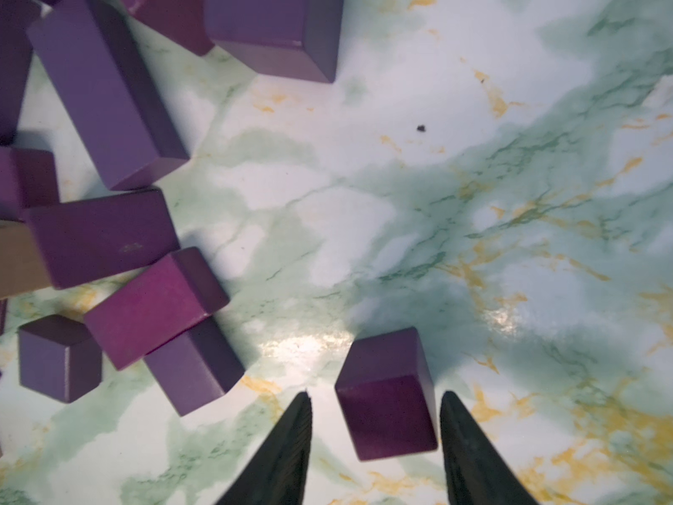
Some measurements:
Prompt: Tell me how far into the scene the lone purple cube at <387, 379> sits, measured from the camera. I need it in mm.
Response: around 91 millimeters

Prompt: For this image, determine the depth of the spot at pixel <412, 54>. I need it in mm.
Response: around 98 millimeters

Prompt: i need the depth for the spot at pixel <596, 366>
I need it in mm.
Response: around 101 millimeters

Prompt: how far away is the lone purple cube at <387, 379> from the spot at pixel <596, 366>
I need it in mm.
Response: around 86 millimeters

Prompt: How far would I have to move to get from the spot at pixel <663, 211> to the spot at pixel <663, 91> in a straight line? I need it in mm.
Response: around 38 millimeters

Prompt: Say the depth of the spot at pixel <351, 271>. I need it in mm.
Response: around 118 millimeters

Prompt: Estimate depth: the spot at pixel <343, 284>. I need it in mm.
Response: around 120 millimeters

